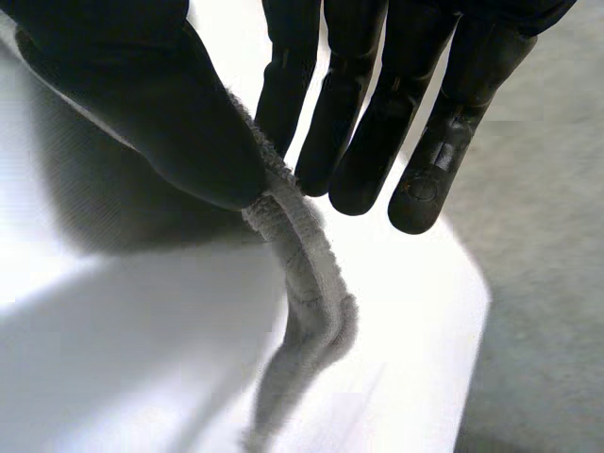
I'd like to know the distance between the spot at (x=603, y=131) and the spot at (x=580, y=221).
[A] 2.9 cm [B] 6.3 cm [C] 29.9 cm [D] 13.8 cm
[D] 13.8 cm
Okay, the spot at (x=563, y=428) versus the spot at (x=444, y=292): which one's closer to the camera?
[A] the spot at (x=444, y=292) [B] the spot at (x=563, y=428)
[A] the spot at (x=444, y=292)
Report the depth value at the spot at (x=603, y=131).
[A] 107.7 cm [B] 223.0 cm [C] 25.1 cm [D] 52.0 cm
[D] 52.0 cm
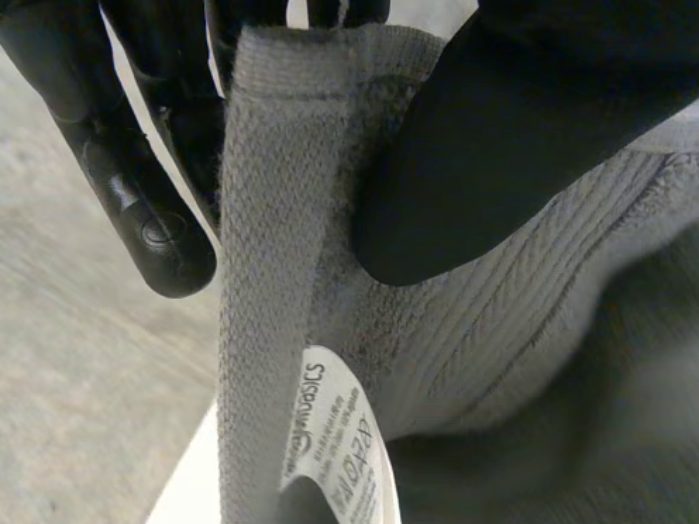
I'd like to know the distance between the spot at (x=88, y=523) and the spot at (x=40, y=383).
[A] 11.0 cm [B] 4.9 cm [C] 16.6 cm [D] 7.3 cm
[C] 16.6 cm
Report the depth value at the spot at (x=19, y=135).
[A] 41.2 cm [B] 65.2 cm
[B] 65.2 cm
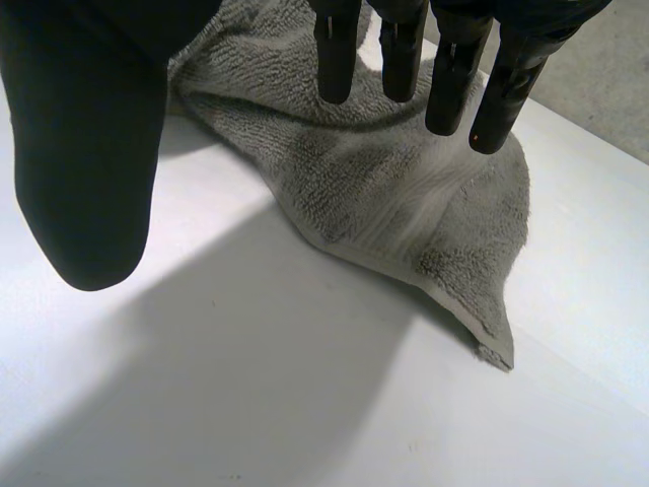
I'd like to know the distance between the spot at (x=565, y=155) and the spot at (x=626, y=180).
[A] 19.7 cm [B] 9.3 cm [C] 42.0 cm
[B] 9.3 cm
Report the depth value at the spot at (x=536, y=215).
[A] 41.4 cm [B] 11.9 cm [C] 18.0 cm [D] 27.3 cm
[A] 41.4 cm
